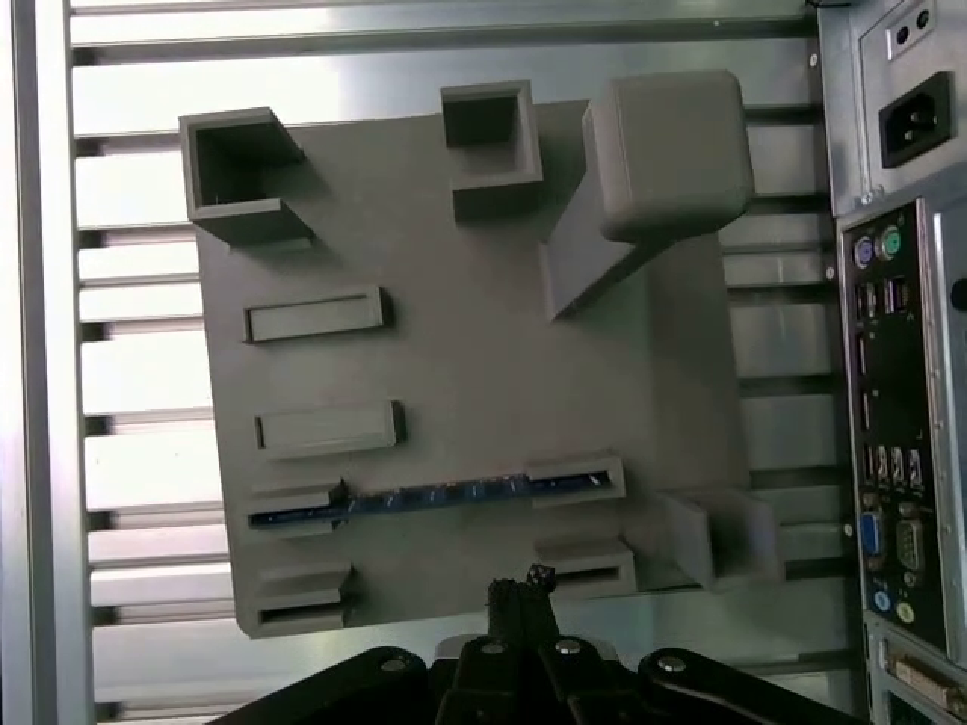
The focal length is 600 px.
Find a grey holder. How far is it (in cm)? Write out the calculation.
Pixel: (236, 150)
Edge pixels: (239, 110), (252, 244)
Apparent size = √((252 - 239)² + (244 - 110)²) = 135 px
Physical size ≈ 5.0 cm
Distance from the camera = focal length × physical size / apparent size = 600 × 5.0 / 135 = 22.2 cm
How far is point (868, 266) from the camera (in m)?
0.233
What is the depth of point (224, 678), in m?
0.247
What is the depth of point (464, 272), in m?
0.249
